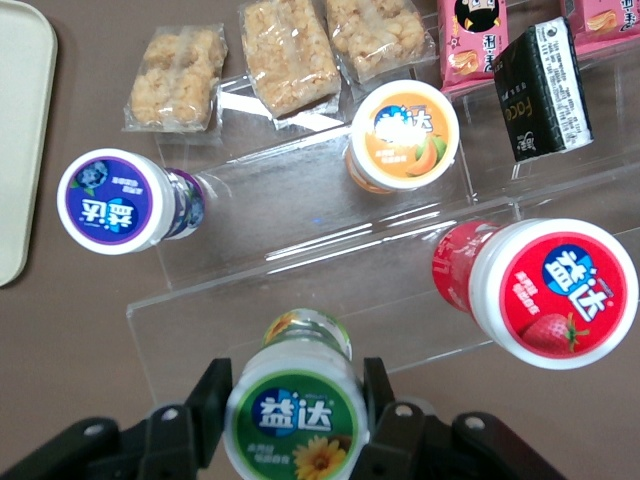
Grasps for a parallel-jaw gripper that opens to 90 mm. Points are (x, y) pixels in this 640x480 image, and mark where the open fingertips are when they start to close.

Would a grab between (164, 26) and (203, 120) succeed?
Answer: No

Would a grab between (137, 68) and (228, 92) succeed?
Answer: Yes

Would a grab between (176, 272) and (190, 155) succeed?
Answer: No

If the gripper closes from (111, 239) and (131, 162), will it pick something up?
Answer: No

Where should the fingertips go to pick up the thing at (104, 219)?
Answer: [[135, 268], [140, 138]]

